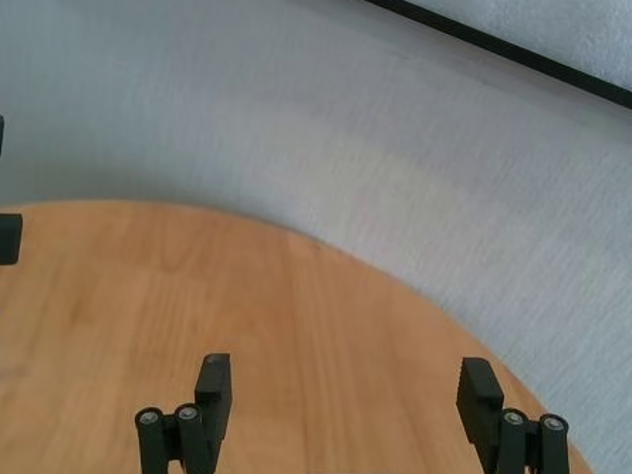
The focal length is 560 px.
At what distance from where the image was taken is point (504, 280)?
0.528 meters

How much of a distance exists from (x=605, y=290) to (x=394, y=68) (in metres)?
0.270

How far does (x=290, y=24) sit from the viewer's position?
1.661ft

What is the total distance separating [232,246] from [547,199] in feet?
0.936

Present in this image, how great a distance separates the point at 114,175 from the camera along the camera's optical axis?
2.167 ft

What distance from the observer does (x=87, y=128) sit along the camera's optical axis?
648 mm

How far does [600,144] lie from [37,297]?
448 mm

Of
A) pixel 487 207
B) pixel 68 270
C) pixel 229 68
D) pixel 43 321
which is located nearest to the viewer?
pixel 43 321

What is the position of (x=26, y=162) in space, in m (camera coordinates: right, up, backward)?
(-0.373, 0.096, -0.710)

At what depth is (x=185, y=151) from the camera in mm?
607

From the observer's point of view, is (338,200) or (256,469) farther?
(338,200)

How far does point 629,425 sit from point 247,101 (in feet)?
1.584

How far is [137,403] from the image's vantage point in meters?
0.356

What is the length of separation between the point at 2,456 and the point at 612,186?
471mm

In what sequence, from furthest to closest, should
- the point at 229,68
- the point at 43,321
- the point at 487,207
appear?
1. the point at 229,68
2. the point at 487,207
3. the point at 43,321

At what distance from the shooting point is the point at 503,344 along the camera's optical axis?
0.554 metres

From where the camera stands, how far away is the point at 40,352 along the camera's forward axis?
36.3 centimetres

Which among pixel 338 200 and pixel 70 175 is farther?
pixel 70 175

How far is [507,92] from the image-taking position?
461 millimetres

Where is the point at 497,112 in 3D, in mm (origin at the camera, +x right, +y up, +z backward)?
(153, 105, -471)

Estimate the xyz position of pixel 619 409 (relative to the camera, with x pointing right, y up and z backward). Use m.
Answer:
(0.288, -0.163, -0.536)

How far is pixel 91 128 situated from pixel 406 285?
0.403 m

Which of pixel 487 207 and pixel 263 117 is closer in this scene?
pixel 487 207
